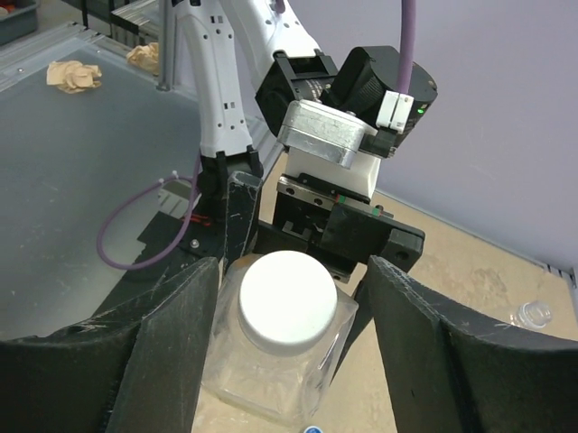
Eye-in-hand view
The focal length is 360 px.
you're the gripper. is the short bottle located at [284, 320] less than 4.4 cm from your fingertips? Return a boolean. true
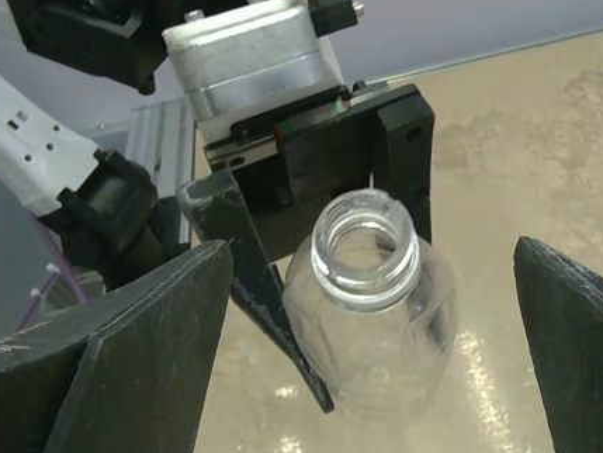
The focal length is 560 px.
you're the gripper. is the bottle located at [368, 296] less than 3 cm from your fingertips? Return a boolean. true
